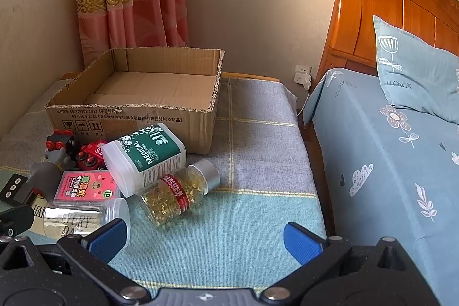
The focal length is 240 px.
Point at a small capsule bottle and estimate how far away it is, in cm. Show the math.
Pixel: (177, 191)
Endpoints: (144, 212), (215, 167)
Apparent size = √((215 - 144)² + (212 - 167)²) = 84 px
Real size ≈ 9.6 cm
Depth = focal length · real size / apparent size = 240 · 9.6 / 84 = 27.4 cm
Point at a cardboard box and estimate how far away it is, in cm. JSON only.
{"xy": [129, 89], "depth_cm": 45.6}
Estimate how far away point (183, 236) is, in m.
0.27
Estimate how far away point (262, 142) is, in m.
0.38
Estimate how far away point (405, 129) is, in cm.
64.1
